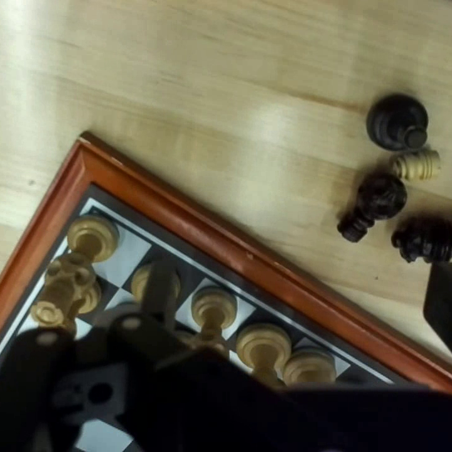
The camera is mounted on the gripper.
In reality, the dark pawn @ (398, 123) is 3.1 cm wide.
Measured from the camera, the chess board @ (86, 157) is 26.7 cm away.
